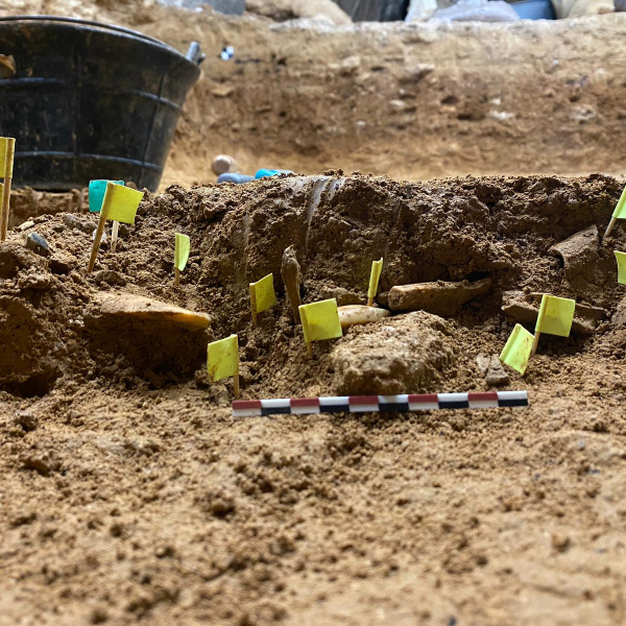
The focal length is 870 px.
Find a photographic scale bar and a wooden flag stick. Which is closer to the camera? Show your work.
Photographic scale bar: at (380, 404), depth ≈ 30.3 cm
Wooden flag stick: at (6, 191), depth ≈ 33.9 cm
Depths: 30.3 < 33.9
Closer: photographic scale bar
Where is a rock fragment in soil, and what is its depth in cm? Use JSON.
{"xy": [392, 357], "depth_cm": 30.9}
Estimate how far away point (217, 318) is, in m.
0.361
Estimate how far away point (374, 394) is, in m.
0.306
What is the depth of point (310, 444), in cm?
28.9
